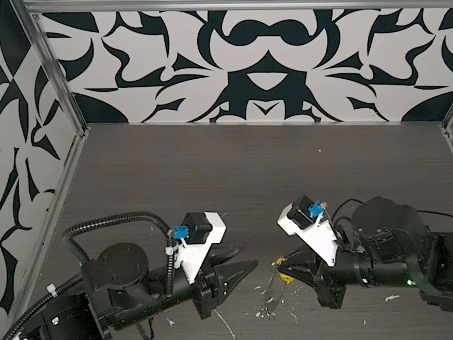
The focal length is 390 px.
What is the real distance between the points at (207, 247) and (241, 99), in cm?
78.3
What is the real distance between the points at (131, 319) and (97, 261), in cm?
9.9
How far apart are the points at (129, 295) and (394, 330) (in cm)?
63.5
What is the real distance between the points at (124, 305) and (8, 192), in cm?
64.0
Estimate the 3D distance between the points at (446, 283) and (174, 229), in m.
0.312
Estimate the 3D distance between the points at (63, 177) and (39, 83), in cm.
28.3
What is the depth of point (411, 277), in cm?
45.8
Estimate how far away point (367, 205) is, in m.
0.454
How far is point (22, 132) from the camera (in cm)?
97.8
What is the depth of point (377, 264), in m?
0.479
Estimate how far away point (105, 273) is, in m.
0.429
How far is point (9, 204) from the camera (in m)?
0.926
